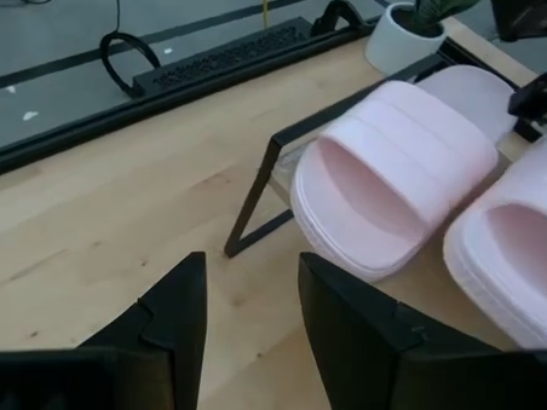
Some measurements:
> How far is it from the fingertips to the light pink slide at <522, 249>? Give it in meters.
Approx. 0.205 m.
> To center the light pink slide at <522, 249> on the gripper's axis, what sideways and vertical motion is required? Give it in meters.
0.167 m right, 0.051 m down.
